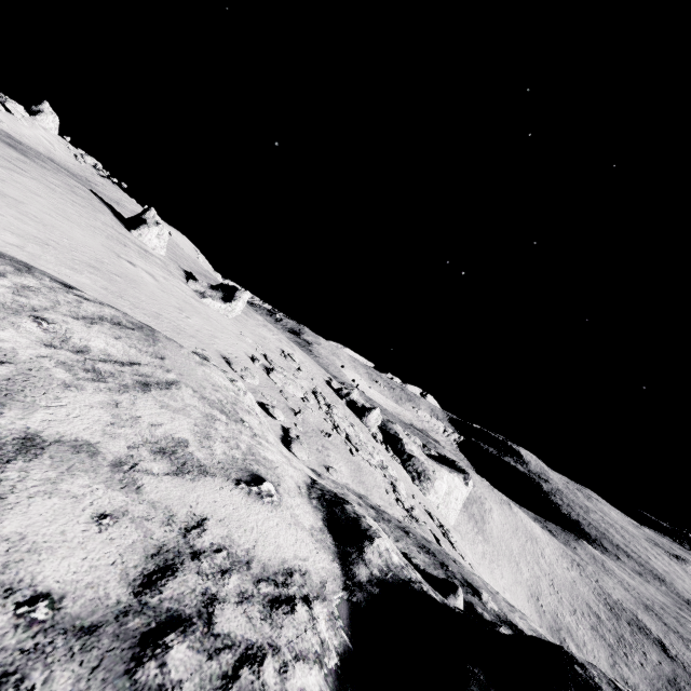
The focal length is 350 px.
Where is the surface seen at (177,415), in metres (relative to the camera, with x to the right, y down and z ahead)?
(-3.45, 1.43, 7.11)

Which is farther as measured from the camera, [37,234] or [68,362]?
[37,234]

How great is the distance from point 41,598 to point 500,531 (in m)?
81.9

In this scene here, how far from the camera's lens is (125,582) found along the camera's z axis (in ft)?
12.2

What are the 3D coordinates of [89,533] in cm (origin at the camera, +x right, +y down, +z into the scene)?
(-293, 215, 394)

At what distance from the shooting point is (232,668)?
3492 mm

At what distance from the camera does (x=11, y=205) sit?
1203cm

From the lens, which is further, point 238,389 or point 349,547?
point 238,389

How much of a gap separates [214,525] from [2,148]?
2214 cm

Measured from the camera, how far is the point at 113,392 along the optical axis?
21.2ft

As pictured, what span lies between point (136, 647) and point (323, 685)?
2.12 m

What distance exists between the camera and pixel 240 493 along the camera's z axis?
611 cm

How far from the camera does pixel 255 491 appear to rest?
6.41m

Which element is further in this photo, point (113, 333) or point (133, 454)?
point (113, 333)

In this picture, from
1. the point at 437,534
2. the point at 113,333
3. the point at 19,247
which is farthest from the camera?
the point at 437,534

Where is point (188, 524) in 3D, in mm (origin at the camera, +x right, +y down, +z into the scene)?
(-2206, 2509, 4852)

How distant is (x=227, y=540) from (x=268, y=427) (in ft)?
28.2

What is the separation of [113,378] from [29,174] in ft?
54.0

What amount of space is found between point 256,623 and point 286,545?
5.38ft

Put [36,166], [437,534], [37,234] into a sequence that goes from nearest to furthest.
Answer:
[37,234], [36,166], [437,534]

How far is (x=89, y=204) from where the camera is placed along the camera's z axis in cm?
2002

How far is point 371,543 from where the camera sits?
24.0 feet

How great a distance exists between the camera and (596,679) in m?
5.70
